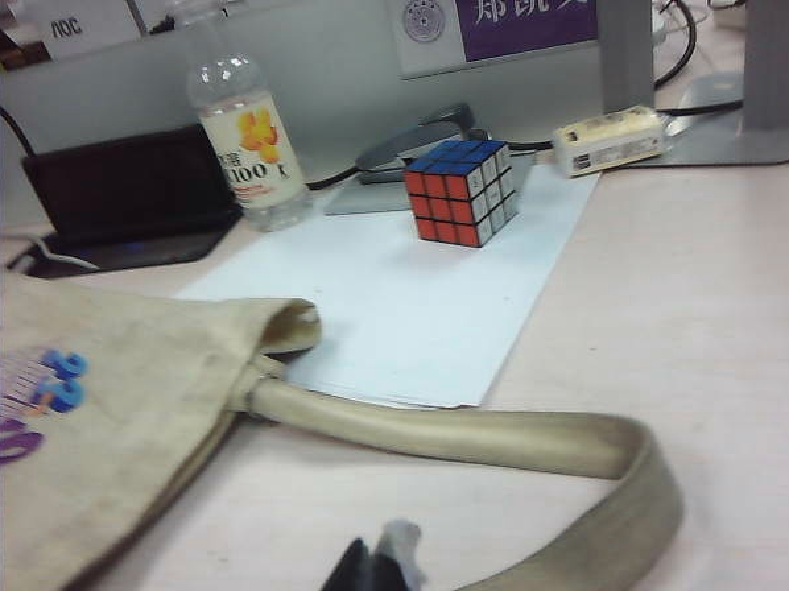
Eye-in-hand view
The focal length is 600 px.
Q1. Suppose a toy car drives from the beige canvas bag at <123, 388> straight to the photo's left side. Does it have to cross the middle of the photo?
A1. no

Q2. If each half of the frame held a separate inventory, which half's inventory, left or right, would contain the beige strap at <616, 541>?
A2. right

